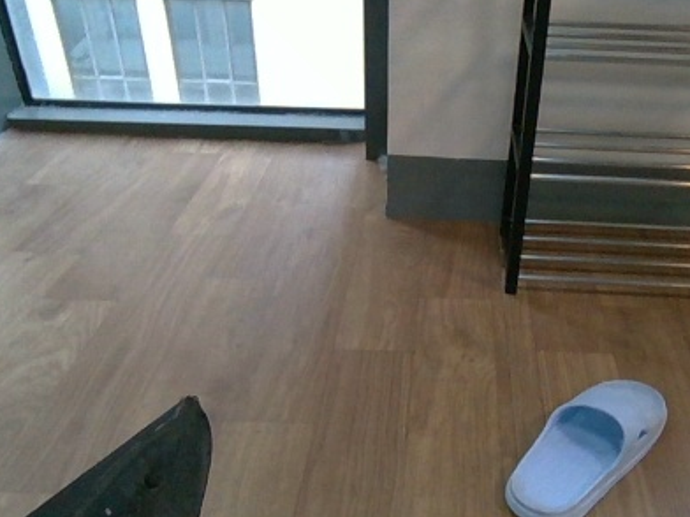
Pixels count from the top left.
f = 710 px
(1) Is point [351, 248] more than 49 cm from where the picture was taken? Answer yes or no.
Solution: Yes.
(2) Camera distance of point [521, 162] (cm)?
Solution: 94.4 cm.
(3) Relative to point [543, 502], how far back does point [226, 80] sit (cm)?
Solution: 130.6 cm.
(4) Depth reading at point [588, 306] (cm)?
Solution: 97.0 cm.
(5) Work out how far point [117, 414] is from the camera's viewpoint. Report lengths in cm.
Solution: 84.8 cm.
(6) What's the depth of point [437, 482] in this frame (cm)?
Solution: 72.6 cm.
(7) Measure point [351, 248] to point [117, 414], straight line. Report lengths in cm.
Solution: 45.3 cm.
